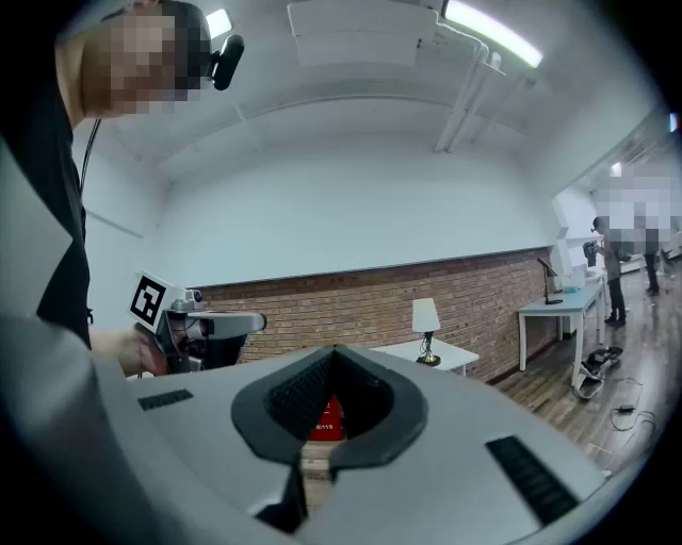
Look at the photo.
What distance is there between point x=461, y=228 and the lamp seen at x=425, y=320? That's roughly 111 centimetres.
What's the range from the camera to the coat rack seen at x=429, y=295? I don't see a coat rack.
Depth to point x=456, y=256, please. 127 centimetres, roughly.
